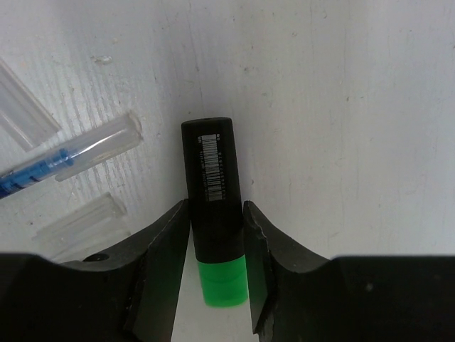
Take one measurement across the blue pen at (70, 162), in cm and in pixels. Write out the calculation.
True size ≈ 1.5 cm
Edge pixels: (62, 144), (76, 174)
Size in the image = √((76 - 62)² + (174 - 144)²) = 33 px
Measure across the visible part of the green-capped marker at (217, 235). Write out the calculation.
True size ≈ 9.5 cm
Edge pixels: (206, 119), (225, 306)
Size in the image = √((225 - 206)² + (306 - 119)²) = 188 px
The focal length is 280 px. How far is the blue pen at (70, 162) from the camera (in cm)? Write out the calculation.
Depth = focal length · true size / size in the image = 280 · 1.5 / 33 = 12.7 cm
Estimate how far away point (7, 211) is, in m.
0.14
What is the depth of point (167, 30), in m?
0.12
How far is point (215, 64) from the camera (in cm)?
12.6
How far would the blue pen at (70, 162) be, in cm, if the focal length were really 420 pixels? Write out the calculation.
Depth = focal length · true size / size in the image = 420 · 1.5 / 33 = 19.1 cm
